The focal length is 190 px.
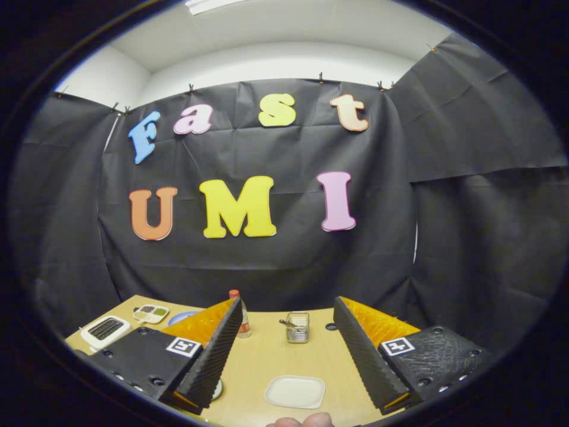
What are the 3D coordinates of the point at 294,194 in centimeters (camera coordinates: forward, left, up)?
(88.9, -4.5, 10.0)

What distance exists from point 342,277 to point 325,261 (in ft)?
0.481

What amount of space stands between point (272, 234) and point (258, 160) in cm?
41.3

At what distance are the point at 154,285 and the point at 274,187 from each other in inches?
37.05

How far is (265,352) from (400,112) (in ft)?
4.697

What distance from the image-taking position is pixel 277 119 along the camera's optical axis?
0.886 metres

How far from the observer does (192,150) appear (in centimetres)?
87.9

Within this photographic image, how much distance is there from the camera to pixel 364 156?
0.854 m

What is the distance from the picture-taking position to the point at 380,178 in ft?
2.817

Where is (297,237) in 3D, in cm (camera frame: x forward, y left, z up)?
(88.3, -5.9, -12.8)

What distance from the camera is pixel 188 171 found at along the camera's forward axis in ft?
2.906

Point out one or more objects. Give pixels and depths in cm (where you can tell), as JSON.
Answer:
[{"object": "pale square plate", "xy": [296, 391]}, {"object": "red cap", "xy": [235, 293]}, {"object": "wooden table", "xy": [267, 362]}, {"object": "small metal container", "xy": [298, 327], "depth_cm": 52.7}, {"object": "white toaster", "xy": [105, 329]}]

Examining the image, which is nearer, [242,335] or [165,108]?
[242,335]

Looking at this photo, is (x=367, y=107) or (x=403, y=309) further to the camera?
(x=367, y=107)

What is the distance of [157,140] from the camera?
2.869 ft

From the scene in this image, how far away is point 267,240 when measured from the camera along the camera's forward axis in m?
0.890

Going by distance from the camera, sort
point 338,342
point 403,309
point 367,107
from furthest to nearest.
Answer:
point 367,107 → point 403,309 → point 338,342

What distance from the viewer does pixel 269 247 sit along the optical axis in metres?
0.888
